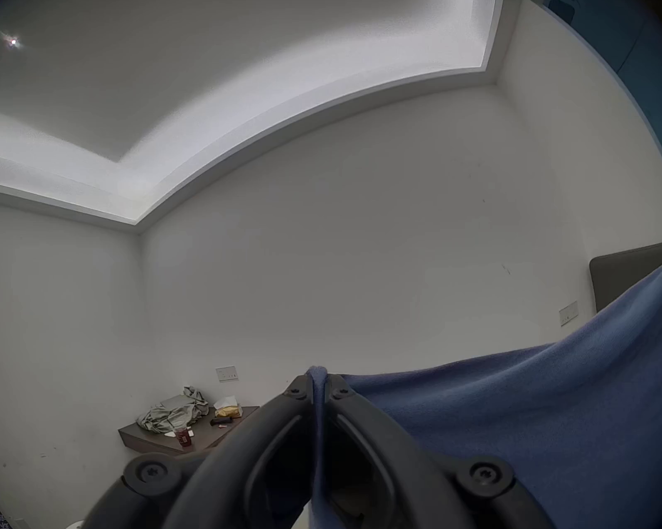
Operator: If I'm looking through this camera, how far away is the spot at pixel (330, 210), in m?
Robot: That's 1.324 m.
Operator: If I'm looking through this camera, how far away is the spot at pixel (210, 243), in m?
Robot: That's 1.505 m.
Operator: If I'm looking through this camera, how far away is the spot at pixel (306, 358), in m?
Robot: That's 1.262 m.
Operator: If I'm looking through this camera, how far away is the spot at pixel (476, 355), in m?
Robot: That's 1.050 m.
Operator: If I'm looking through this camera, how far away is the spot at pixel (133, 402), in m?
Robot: That's 1.134 m.
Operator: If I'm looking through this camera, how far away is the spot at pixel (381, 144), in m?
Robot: That's 1.300 m.
